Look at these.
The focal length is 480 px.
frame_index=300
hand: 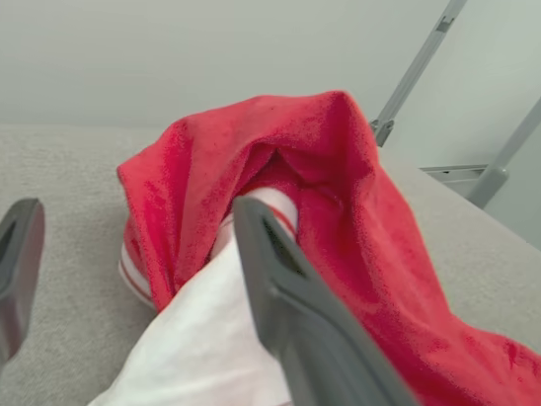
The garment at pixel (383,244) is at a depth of 7.4 in.
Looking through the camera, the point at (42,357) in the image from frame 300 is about 7.1 in away.
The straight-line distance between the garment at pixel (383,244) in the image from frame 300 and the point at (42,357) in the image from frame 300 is 5.4 in.
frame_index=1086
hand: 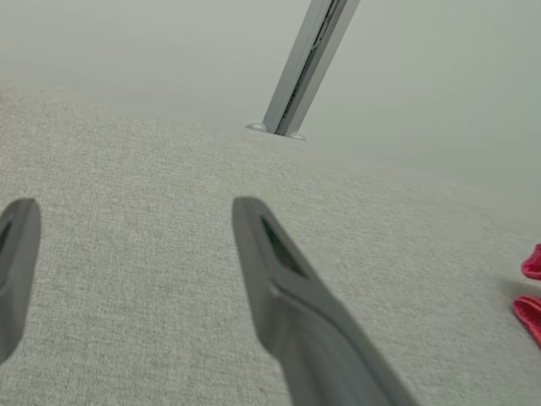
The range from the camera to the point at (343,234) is 13.7 in.
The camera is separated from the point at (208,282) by 10.2 in.
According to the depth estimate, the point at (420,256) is 14.2 in from the camera.
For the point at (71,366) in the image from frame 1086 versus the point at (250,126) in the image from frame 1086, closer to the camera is the point at (71,366) in the image from frame 1086.
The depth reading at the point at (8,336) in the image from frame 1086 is 2.9 in.
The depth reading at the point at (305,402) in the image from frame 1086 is 2.9 in.
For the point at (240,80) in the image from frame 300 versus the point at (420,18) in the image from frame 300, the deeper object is the point at (420,18) in the image from frame 300.
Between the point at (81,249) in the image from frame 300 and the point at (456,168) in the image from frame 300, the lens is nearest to the point at (81,249) in the image from frame 300.
